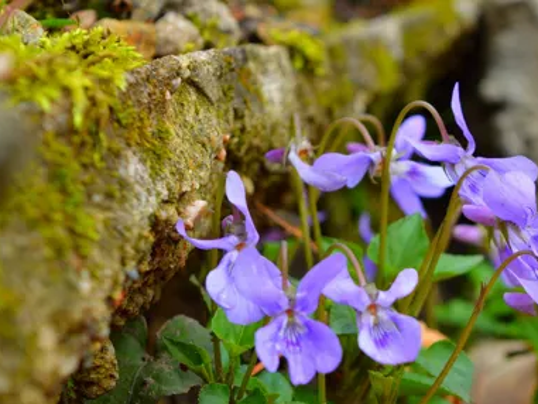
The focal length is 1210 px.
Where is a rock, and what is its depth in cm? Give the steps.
Location: (133, 34)
Edge pixels: (102, 19), (154, 44)
Size in pixels = √((154 − 102)² + (44 − 19)²) = 58 px
True size ≈ 1.1 cm
Depth = focal length × true size / size in pixels = 1210 × 1.1 / 58 = 22.9 cm
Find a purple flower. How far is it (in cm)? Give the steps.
Location: (237, 262)
Edge pixels: (229, 171), (246, 324)
Size in pixels = √((246 − 229)² + (324 − 171)²) = 154 px
True size ≈ 2.4 cm
Depth = focal length × true size / size in pixels = 1210 × 2.4 / 154 = 18.9 cm
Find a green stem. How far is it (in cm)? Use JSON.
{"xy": [461, 342], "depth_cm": 20.9}
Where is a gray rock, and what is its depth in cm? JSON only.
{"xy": [177, 36], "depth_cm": 24.7}
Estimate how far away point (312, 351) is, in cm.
19.2
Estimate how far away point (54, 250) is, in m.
0.173
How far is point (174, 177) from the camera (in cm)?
20.3
